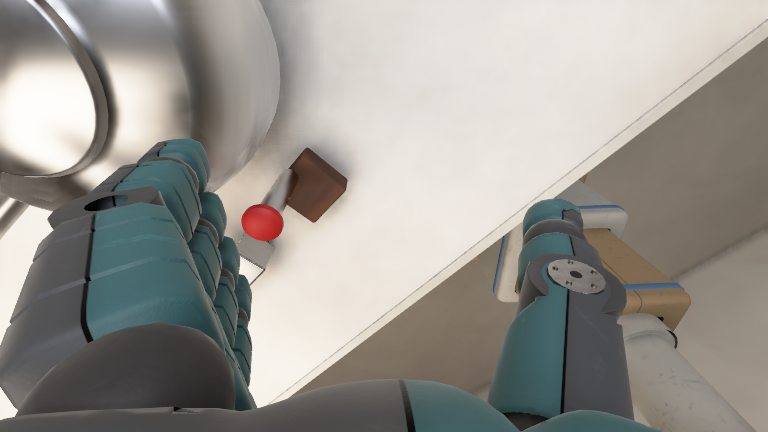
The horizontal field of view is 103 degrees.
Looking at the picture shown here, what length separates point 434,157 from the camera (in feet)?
1.156

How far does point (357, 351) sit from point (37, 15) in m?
2.022

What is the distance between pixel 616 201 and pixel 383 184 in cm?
153.1

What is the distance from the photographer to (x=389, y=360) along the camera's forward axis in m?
1.979

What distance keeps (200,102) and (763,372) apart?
2148mm

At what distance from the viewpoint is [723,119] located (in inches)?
49.61

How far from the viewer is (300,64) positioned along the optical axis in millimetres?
299

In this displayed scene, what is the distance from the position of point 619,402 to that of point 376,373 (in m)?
2.213

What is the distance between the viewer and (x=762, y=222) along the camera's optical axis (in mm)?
1532

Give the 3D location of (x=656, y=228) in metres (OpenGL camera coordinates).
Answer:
(1.358, -0.062, -1.527)

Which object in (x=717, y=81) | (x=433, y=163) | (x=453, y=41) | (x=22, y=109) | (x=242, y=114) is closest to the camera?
(x=22, y=109)

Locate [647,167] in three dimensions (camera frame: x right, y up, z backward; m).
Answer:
(1.167, 0.215, -1.357)

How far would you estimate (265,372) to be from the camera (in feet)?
1.779

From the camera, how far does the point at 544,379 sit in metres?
0.078

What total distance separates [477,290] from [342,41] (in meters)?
1.617

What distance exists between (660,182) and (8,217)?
1937 mm

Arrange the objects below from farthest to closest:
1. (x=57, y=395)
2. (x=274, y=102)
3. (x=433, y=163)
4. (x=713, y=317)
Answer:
(x=713, y=317)
(x=433, y=163)
(x=274, y=102)
(x=57, y=395)

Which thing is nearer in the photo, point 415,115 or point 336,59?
point 336,59

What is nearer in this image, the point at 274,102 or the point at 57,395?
the point at 57,395

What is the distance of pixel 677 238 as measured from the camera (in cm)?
156.3

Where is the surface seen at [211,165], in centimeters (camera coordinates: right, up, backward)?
(-11.1, 3.3, -19.8)

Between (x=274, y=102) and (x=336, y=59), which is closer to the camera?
(x=274, y=102)

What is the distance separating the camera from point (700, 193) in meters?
1.434
